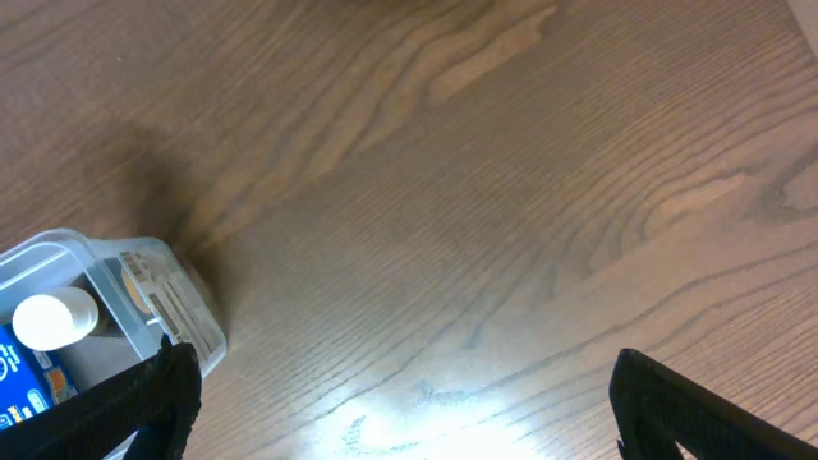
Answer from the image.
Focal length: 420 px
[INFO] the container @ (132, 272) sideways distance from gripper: left 16.9 cm
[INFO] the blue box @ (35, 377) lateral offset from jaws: left 26.7 cm
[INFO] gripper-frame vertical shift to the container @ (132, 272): down 5.9 cm
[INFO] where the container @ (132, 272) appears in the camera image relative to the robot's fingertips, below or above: above
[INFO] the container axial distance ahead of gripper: 14.5 cm
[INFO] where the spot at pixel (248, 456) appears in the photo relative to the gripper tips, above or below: below
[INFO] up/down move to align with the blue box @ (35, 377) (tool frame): down 15.0 cm
